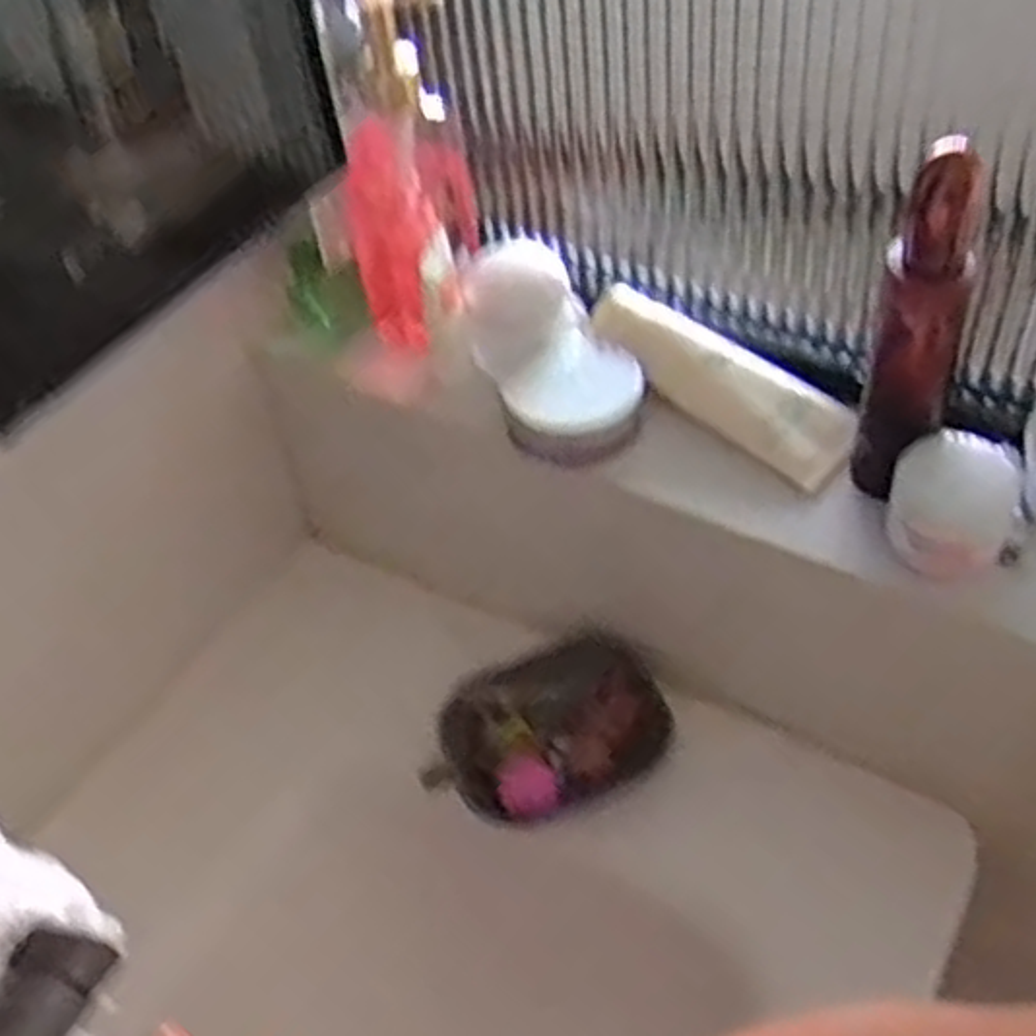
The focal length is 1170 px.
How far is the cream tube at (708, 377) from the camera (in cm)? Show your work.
Opposite edges: (598, 299), (846, 463)
Actual size ~ 16.1 cm
Size in the image = sqrt((846 - 598)**2 + (463 - 299)**2) = 297 px
Distance = focal length * actual size / size in the image = 1170 * 16.1 / 297 = 63.4 cm
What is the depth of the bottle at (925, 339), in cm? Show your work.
Opposite edges: (947, 134), (885, 497)
Actual size ~ 17.1 cm
Size in the image = sqrt((947 - 885)**2 + (497 - 134)**2) = 368 px
Distance = focal length * actual size / size in the image = 1170 * 17.1 / 368 = 54.4 cm
